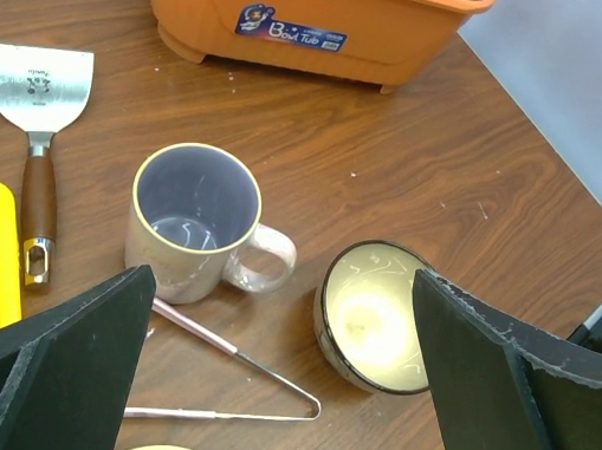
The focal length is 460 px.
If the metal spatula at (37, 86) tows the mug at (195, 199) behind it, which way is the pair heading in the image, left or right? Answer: left
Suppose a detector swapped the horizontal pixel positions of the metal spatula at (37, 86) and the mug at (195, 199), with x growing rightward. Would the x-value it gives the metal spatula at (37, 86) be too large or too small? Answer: too large
